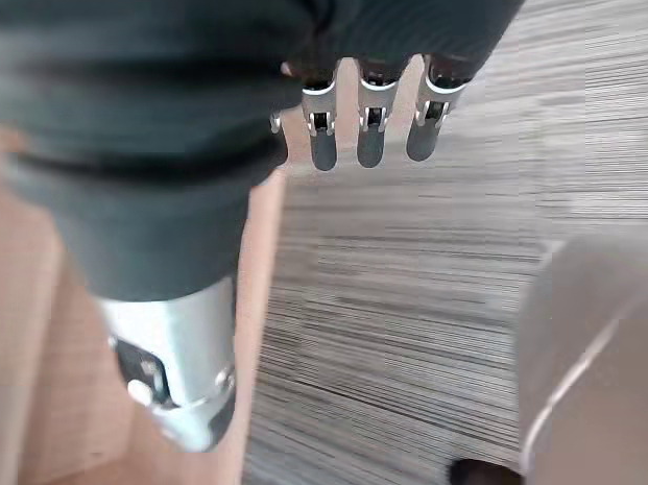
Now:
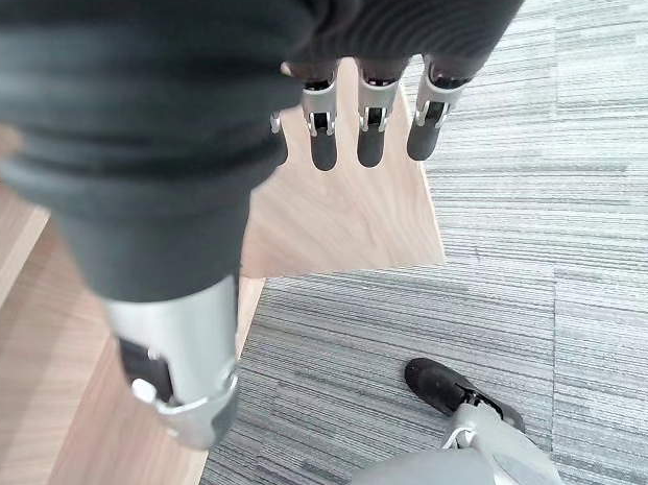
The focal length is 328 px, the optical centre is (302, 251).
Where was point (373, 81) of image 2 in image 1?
on the gripper
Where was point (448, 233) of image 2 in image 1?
hidden
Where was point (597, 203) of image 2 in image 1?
[537, 14]
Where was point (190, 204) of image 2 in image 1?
on the gripper
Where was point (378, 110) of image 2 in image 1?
on the gripper
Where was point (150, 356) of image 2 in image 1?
on the gripper
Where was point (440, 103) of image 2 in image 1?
on the gripper
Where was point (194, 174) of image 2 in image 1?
on the gripper
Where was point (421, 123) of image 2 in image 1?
on the gripper
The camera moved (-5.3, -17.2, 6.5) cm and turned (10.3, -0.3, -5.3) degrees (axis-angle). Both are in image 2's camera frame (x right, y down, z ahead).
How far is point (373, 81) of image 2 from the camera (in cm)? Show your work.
Match in image 1: it moves with the camera, so can't triangulate
Estimated depth ≈ 13.4 cm
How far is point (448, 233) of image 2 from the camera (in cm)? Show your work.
Match in image 1: hidden, so can't triangulate
Estimated depth ≈ 58.4 cm
